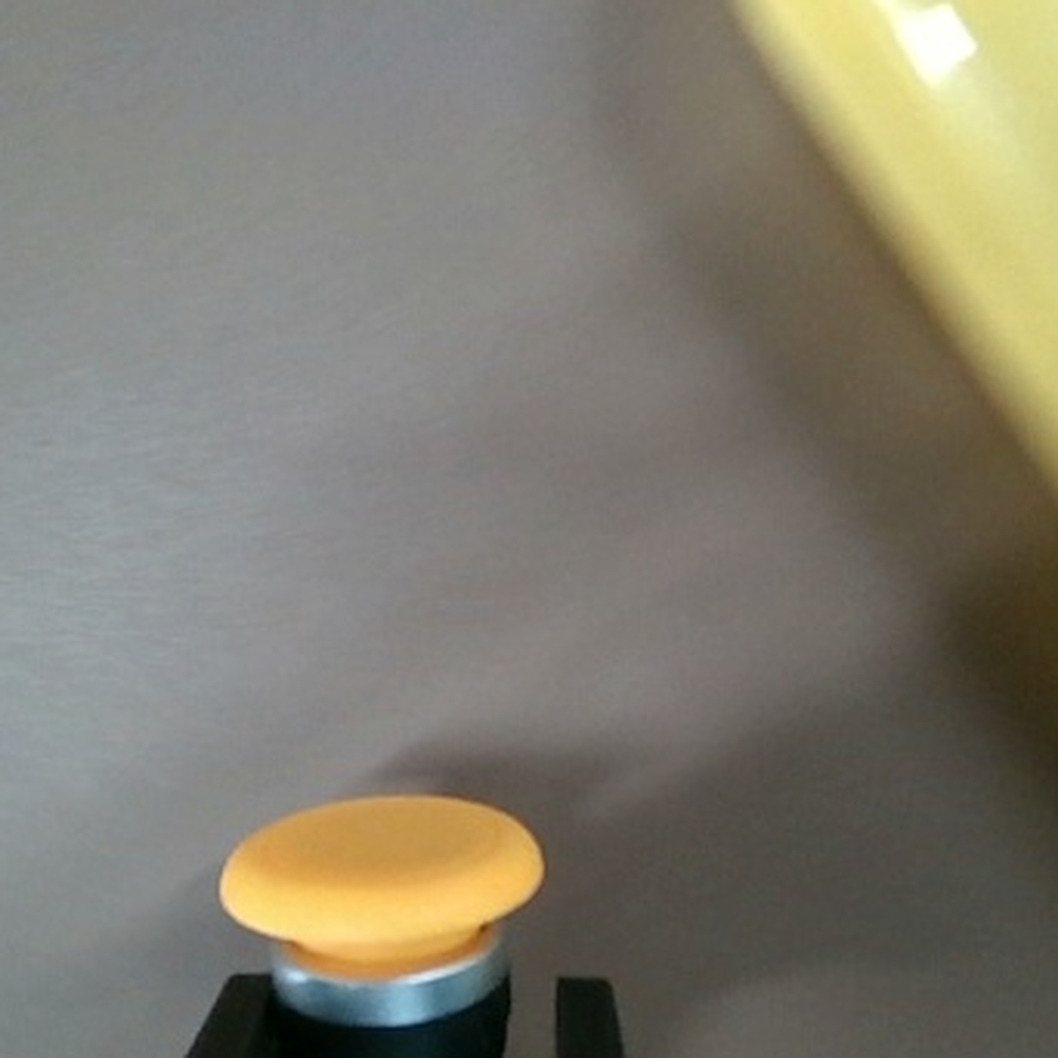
Q1. More than 2 centimeters wide: is that true of the yellow button? Write 1 for yes and 0 for no.
A1. 1

